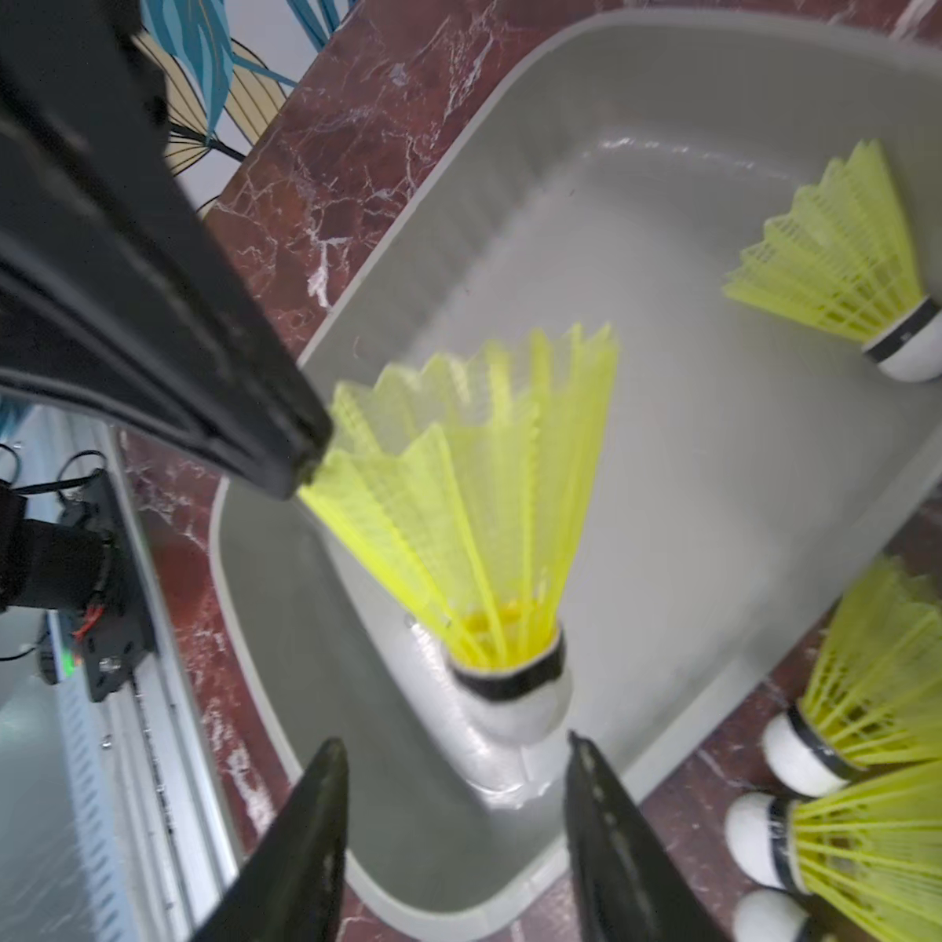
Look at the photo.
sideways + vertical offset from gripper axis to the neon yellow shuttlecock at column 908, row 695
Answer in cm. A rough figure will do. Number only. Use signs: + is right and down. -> [13, 4]
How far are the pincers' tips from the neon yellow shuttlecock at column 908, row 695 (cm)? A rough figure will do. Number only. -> 14
